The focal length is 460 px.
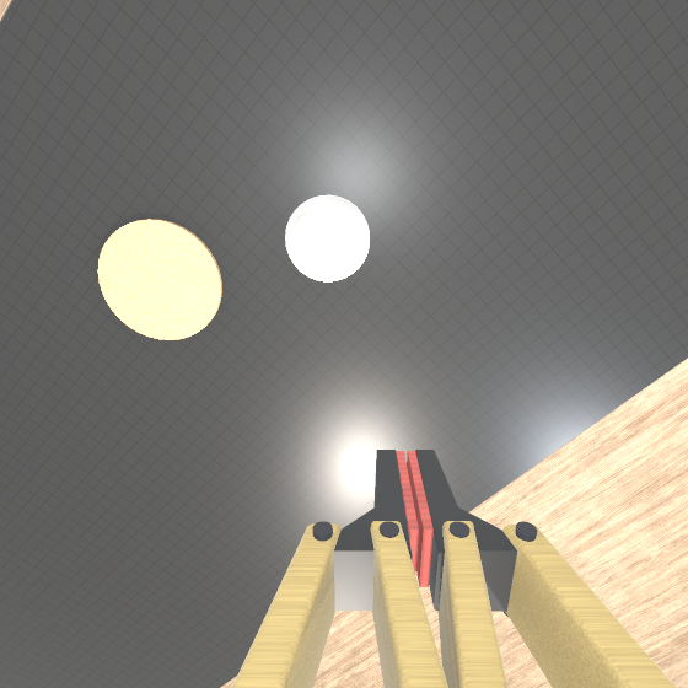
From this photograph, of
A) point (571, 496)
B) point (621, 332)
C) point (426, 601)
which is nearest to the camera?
point (621, 332)

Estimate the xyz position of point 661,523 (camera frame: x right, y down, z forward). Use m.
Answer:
(0.854, 0.484, 1.240)

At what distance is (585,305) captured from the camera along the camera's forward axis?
0.348 meters

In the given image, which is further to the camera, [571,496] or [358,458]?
[571,496]

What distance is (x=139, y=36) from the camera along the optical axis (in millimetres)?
294

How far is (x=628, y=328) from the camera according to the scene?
0.353 metres

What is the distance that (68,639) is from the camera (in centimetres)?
51.6

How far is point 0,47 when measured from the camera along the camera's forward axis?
299 millimetres

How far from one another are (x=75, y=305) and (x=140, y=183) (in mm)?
114

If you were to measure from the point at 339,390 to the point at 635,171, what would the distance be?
26.4cm

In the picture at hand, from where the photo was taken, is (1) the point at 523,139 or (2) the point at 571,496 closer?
(1) the point at 523,139

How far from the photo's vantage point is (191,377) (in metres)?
0.385

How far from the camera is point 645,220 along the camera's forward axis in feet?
1.060

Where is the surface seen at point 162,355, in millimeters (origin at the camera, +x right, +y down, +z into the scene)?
(-149, 10, 378)

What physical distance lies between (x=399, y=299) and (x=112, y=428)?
10.85 inches

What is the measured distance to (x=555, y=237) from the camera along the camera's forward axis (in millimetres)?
330

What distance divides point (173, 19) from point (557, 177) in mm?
269
